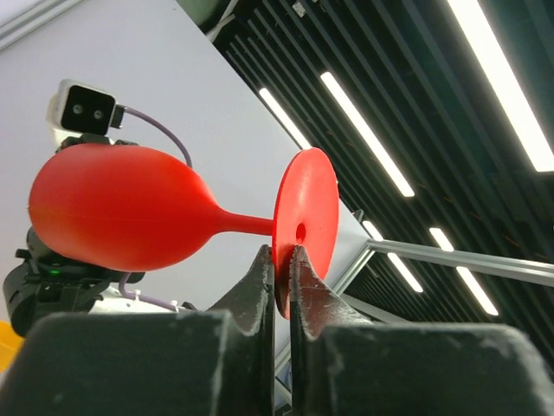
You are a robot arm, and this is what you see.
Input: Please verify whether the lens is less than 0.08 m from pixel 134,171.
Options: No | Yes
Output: No
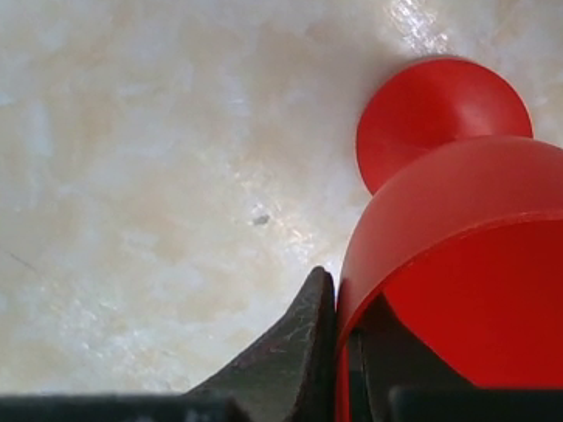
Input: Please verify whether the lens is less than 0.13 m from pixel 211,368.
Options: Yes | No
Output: No
